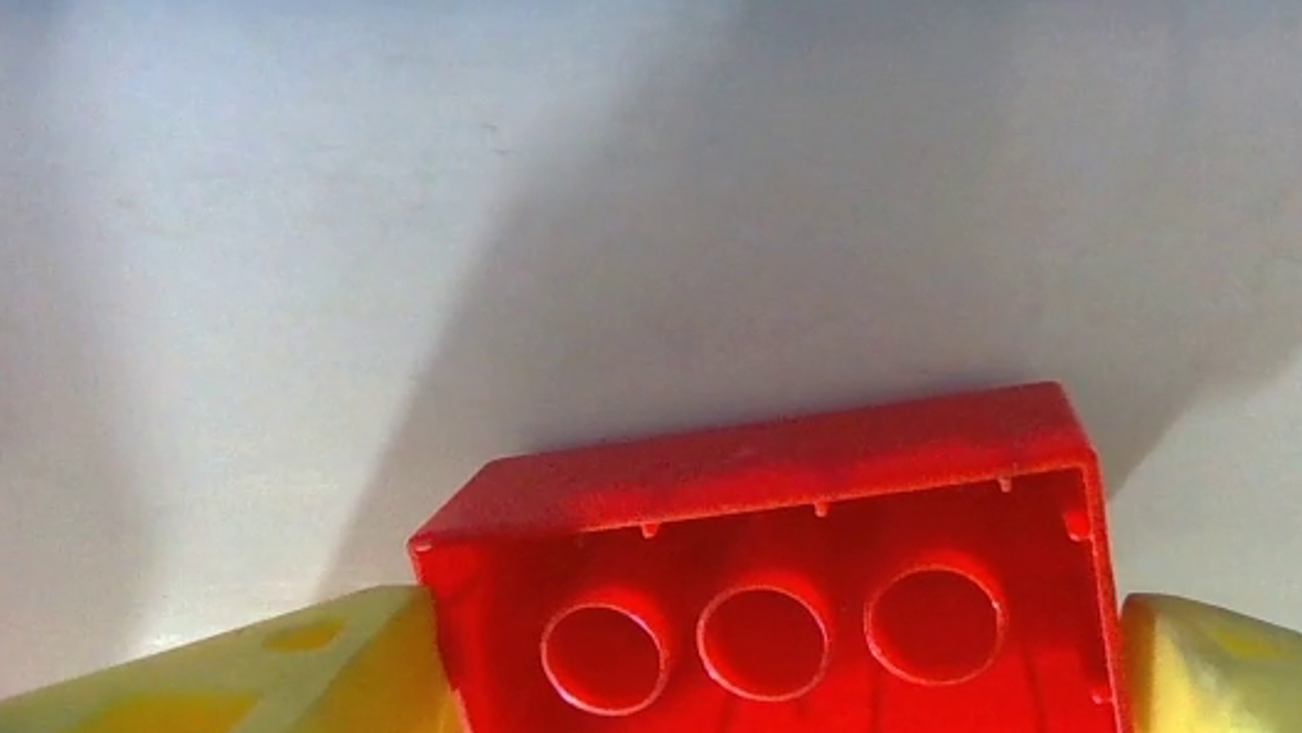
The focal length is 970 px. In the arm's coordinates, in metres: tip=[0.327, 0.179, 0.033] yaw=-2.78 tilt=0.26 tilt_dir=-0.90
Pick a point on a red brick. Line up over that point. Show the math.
Red brick: at (774, 603)
Where the gripper would land: (782, 640)
Gap right in the picture ≈ 0.000 m
Gap up in the picture ≈ 0.004 m
Picture right, in the arm's axes = (cos(yaw), sin(yaw)) = (cos(-2.78), sin(-2.78)) = (-0.935, -0.354)
Picture up, in the arm's axes = (-sin(yaw), cos(yaw)) = (0.354, -0.935)
Move = gap right × picture right + gap up × picture up = 0.000 × (-0.935, -0.354) + 0.004 × (0.354, -0.935) = (0.001, -0.004) m
New position = tip + move = (0.327, 0.179) + (0.001, -0.004) = (0.328, 0.175) m
Distance to move = √(0.001² + (-0.004)²) = 0.004 m
Lined up before the move (within 0.02 m)? 0.004 < 0.02, so yes
